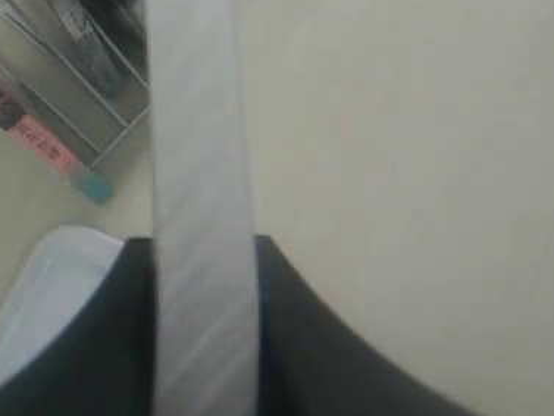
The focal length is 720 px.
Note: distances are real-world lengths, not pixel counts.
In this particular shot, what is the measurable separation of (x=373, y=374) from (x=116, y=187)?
0.49 m

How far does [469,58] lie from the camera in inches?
21.41

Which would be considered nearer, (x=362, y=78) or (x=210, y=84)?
(x=210, y=84)

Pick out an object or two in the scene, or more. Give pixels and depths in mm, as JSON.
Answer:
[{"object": "tray", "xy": [33, 316], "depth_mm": 534}]

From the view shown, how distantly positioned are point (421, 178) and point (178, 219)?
44.3 cm

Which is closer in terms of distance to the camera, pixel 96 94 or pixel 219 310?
pixel 219 310

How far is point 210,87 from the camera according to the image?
9.9 centimetres

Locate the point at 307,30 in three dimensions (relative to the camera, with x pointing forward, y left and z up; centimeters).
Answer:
(57.0, -2.5, 14.1)

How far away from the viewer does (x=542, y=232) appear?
0.50 meters

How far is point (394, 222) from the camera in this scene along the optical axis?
1.700ft

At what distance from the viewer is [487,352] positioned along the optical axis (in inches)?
19.19

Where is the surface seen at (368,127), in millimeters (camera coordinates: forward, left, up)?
(540, -67, 60)

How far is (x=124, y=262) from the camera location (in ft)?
0.34

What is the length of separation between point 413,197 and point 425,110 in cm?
6.6

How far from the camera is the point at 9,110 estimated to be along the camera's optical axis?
0.40m

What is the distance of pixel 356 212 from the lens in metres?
0.52

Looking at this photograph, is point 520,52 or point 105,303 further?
point 520,52

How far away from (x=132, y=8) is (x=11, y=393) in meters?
0.41
